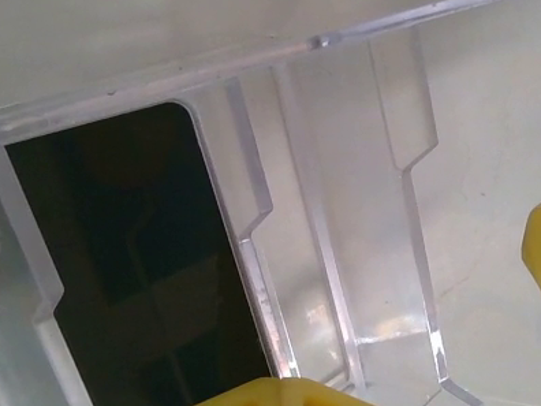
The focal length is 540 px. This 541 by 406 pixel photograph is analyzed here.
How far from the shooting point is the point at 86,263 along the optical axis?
99mm

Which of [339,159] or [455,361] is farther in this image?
[455,361]

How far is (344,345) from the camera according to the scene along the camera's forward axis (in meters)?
0.166

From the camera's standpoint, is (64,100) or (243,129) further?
(243,129)

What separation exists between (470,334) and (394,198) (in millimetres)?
69

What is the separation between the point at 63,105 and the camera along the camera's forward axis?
11.2 centimetres

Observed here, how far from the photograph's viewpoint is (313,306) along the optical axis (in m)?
0.158

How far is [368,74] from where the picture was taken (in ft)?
0.525

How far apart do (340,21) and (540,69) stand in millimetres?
103

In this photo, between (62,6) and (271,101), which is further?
(271,101)

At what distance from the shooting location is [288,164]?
0.148 metres

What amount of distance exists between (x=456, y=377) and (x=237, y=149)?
0.417 ft

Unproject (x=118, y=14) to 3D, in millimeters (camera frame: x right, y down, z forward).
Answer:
(-34, -42, 118)

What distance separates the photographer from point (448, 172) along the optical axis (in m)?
0.185

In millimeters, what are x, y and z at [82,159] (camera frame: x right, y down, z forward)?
(-35, -8, 99)

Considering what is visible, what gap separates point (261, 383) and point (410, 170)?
0.107 m

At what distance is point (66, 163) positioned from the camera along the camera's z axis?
98 millimetres
